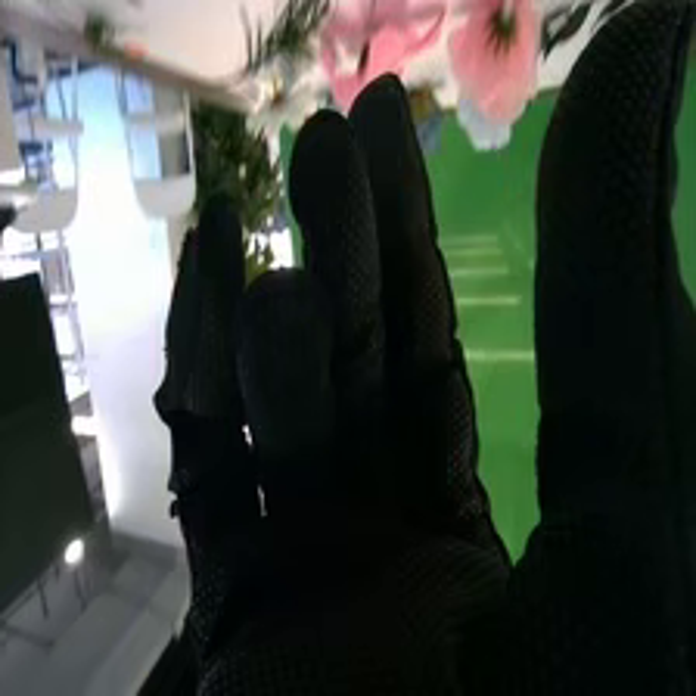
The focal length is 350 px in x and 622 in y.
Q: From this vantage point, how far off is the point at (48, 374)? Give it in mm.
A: 741 millimetres.
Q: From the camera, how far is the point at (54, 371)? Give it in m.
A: 0.755 metres or so.
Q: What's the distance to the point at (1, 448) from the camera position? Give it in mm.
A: It's 655 millimetres away.
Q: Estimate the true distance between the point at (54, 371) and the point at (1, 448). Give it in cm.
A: 12.7 centimetres or so.
